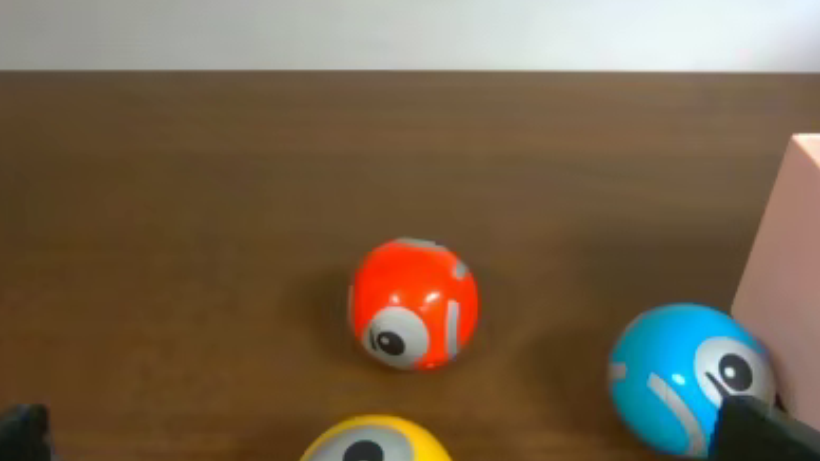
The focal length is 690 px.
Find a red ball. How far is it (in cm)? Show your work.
Position in the image: (415, 288)
Edges: (413, 240), (413, 369)
Size in the image = 369 − 240 = 129 px
Real size ≈ 5.5 cm
Depth = focal length × real size ÷ size in the image = 690 × 5.5 ÷ 129 = 29.4 cm
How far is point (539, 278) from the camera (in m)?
0.374
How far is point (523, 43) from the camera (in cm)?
60.2
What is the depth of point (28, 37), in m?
0.618
